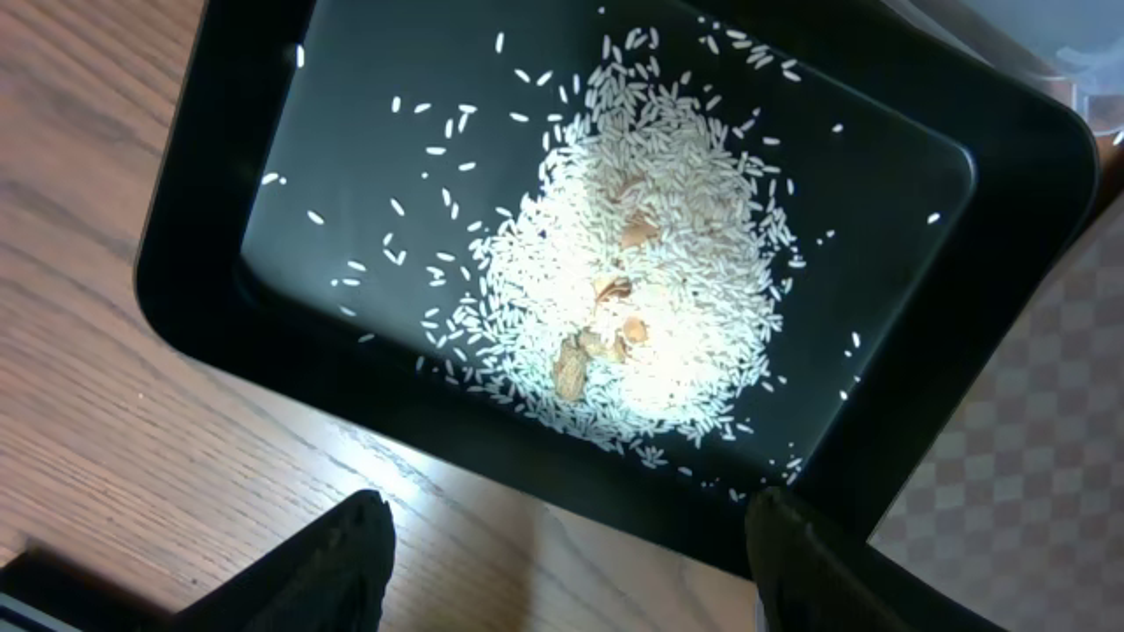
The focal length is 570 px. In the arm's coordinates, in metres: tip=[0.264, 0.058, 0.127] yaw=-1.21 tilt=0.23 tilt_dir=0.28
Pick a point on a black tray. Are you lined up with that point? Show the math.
Black tray: at (958, 148)
Where the gripper would land: (556, 324)
Gap right in the picture ≈ 0.151 m
Gap up in the picture ≈ 0.070 m
Picture right, in the arm's axes = (cos(yaw), sin(yaw)) = (cos(-1.21), sin(-1.21)) = (0.353, -0.936)
Picture up, in the arm's axes = (-sin(yaw), cos(yaw)) = (0.936, 0.353)
Move = gap right × picture right + gap up × picture up = 0.151 × (0.353, -0.936) + 0.070 × (0.936, 0.353) = (0.119, -0.117) m
New position = tip + move = (0.264, 0.058) + (0.119, -0.117) = (0.383, -0.059) m
Length of the move = √(0.119² + (-0.117)²) = 0.167 m
Lined up (within 0.02 m)? 0.167 ≥ 0.02, so no
